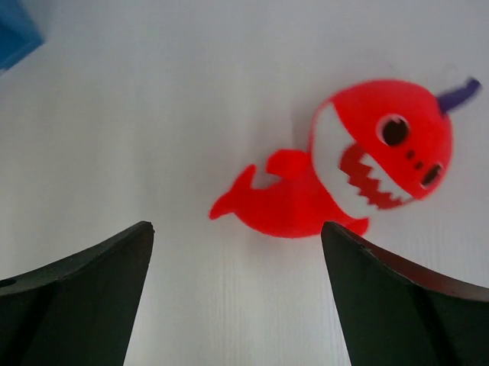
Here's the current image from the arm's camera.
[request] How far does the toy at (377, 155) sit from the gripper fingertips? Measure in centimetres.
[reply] 14.5
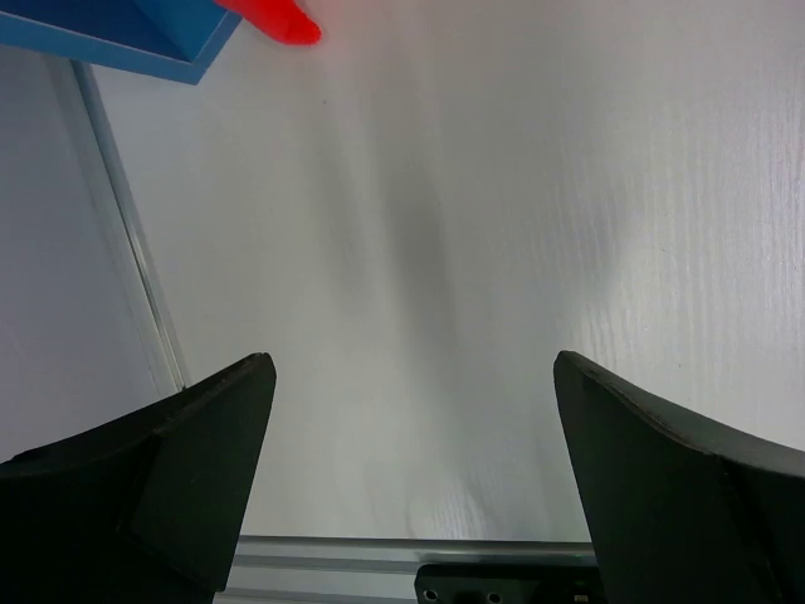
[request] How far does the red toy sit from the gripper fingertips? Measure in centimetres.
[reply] 17.3
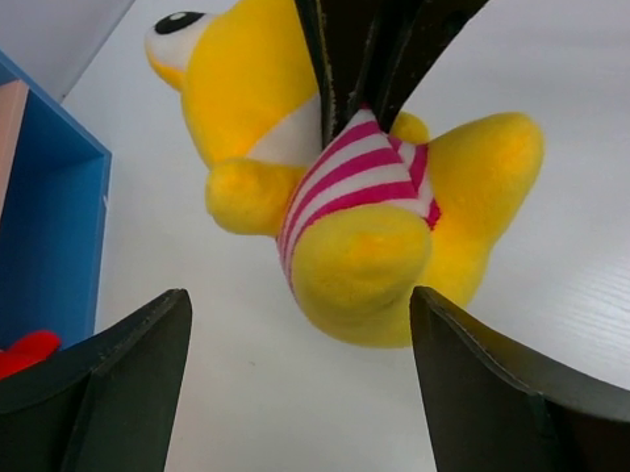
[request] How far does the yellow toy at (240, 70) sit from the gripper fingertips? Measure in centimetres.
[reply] 10.4
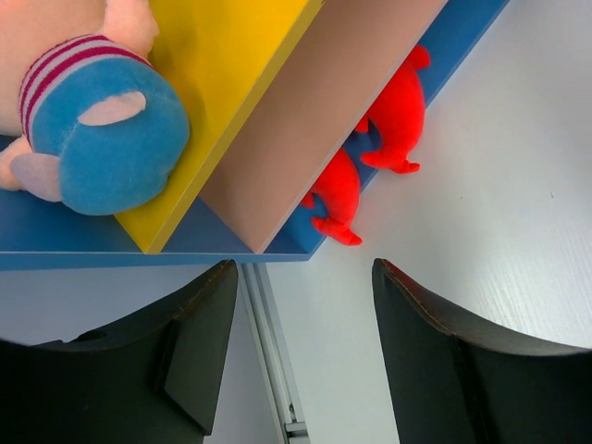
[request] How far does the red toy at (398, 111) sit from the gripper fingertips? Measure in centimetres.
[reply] 29.5
